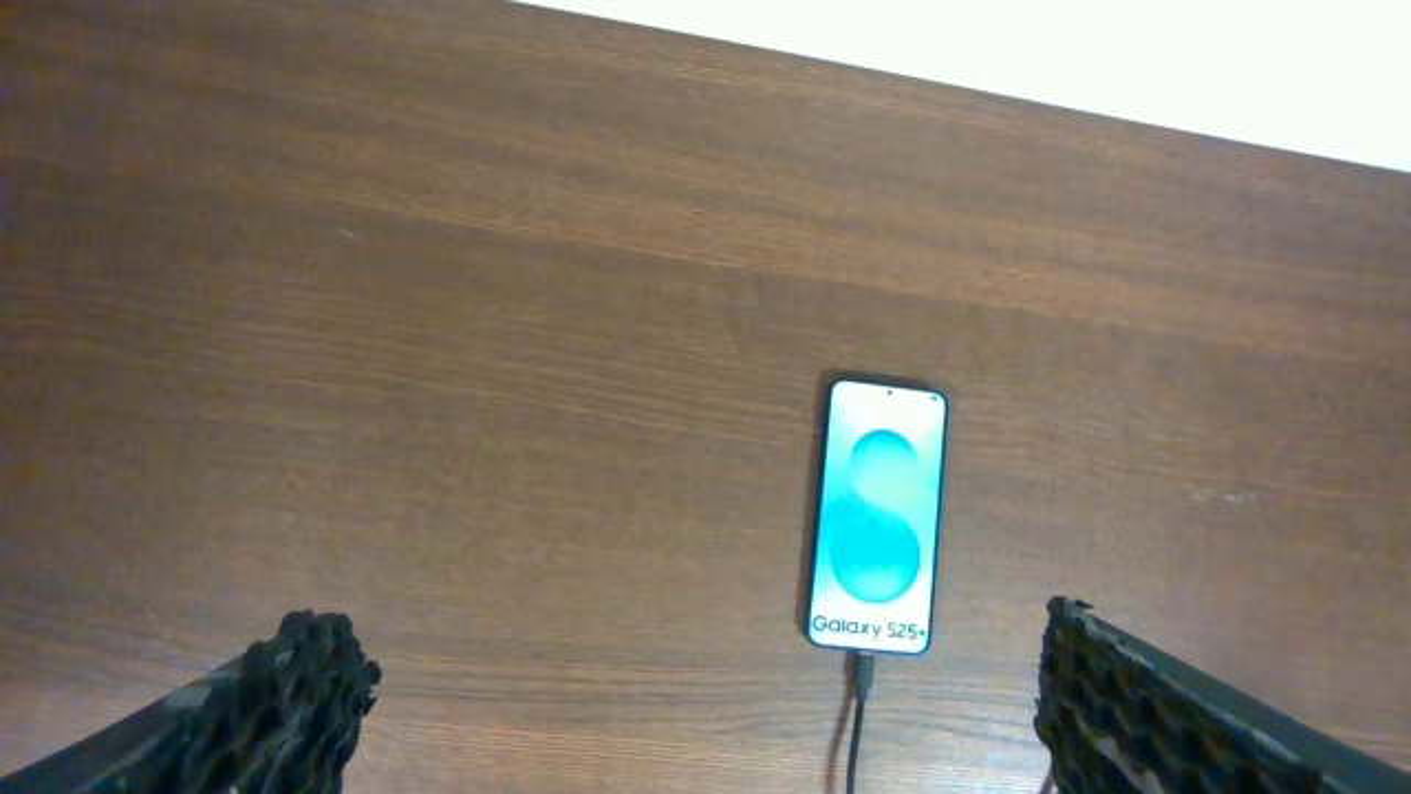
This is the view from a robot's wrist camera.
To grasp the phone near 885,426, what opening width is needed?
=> 3.0 in
